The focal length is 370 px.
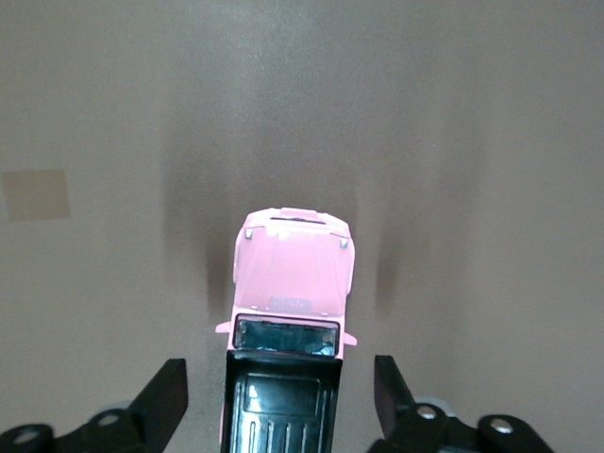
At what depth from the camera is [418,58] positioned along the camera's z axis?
16.7cm

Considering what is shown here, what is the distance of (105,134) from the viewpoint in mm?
170

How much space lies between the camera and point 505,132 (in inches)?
6.78

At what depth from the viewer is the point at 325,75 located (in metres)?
0.168

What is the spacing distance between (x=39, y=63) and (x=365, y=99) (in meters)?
0.150

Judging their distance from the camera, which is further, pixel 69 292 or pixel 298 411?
pixel 69 292

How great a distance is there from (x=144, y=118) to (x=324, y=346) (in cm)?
13.0

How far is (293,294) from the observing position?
5.67 inches

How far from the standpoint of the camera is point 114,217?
0.175m

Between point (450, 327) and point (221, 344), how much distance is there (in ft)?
0.383

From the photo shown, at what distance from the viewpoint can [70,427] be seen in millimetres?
190

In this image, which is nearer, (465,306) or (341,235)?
(341,235)

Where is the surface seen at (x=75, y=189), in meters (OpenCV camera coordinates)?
(-0.110, -0.020, 0.173)

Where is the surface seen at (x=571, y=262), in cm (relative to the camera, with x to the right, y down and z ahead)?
(13.3, 1.6, 18.1)

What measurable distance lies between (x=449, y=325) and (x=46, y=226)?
0.672 feet

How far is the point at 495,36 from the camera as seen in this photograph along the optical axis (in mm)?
166

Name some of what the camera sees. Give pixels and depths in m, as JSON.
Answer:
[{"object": "pink jeep toy", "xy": [292, 269], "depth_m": 0.145}]

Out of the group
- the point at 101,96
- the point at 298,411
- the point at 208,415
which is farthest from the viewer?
the point at 208,415
